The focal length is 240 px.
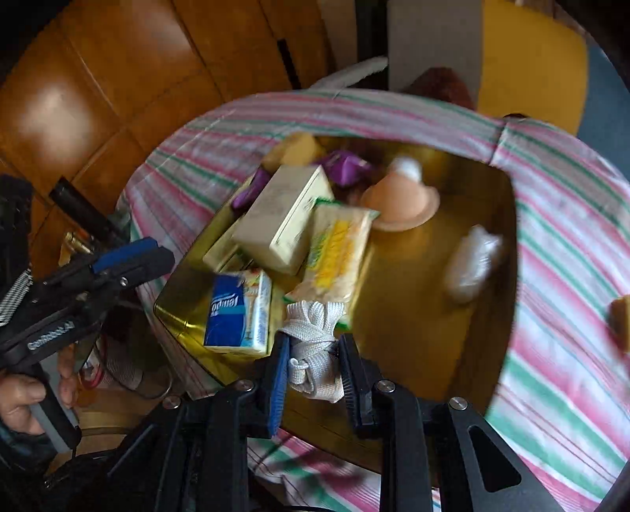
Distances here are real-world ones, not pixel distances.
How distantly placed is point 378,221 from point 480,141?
0.263 meters

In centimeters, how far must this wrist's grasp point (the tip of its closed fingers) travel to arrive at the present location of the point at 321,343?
1.5

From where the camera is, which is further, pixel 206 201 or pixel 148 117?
pixel 148 117

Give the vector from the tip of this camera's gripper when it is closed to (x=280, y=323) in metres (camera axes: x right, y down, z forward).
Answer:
(-0.031, 0.006, 0.085)

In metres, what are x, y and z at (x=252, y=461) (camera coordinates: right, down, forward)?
(-0.053, 0.164, 0.163)

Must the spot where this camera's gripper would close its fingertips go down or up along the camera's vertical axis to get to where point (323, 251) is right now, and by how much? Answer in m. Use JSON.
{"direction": "up", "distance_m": 0.056}

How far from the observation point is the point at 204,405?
0.070 metres

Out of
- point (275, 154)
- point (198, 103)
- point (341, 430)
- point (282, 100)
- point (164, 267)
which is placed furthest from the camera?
point (198, 103)

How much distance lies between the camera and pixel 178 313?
222mm

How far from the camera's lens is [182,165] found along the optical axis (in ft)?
1.533

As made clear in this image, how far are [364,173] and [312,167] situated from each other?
2.62 inches

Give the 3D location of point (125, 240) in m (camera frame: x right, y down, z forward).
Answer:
(-0.495, -0.092, 0.494)

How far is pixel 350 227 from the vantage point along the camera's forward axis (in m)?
0.193

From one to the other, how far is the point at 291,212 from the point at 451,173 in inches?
7.08

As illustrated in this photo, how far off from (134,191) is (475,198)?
717mm

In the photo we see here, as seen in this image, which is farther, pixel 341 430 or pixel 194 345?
pixel 194 345

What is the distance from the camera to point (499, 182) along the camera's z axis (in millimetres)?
182

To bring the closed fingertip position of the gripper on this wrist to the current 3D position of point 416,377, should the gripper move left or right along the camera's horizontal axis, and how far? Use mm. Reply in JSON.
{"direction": "right", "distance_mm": 79}

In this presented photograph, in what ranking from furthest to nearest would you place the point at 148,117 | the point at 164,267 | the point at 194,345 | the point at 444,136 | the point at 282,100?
the point at 148,117, the point at 282,100, the point at 444,136, the point at 194,345, the point at 164,267

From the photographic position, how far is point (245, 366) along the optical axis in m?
0.198

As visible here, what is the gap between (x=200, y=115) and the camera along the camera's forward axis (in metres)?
0.728

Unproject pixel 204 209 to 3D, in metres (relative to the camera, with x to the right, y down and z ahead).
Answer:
(-0.168, -0.102, 0.340)

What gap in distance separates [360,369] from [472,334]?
0.136m

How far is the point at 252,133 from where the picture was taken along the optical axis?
0.436m

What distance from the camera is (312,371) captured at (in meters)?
0.107

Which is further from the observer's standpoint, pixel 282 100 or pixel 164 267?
pixel 282 100

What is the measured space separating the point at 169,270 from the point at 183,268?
8.2cm
